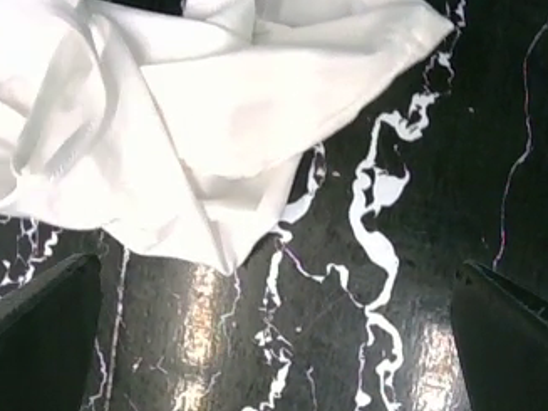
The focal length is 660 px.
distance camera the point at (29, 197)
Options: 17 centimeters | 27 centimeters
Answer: 27 centimeters
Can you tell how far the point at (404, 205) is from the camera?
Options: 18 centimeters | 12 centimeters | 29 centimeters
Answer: 29 centimeters
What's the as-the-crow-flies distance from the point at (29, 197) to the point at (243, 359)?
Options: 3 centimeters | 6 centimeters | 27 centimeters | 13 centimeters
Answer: 13 centimeters
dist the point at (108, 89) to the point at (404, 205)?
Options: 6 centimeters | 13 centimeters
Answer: 13 centimeters
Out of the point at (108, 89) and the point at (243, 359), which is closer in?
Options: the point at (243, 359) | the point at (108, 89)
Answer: the point at (108, 89)
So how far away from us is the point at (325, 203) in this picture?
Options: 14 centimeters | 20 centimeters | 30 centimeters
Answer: 30 centimeters
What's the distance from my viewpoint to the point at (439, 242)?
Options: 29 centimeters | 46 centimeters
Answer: 29 centimeters
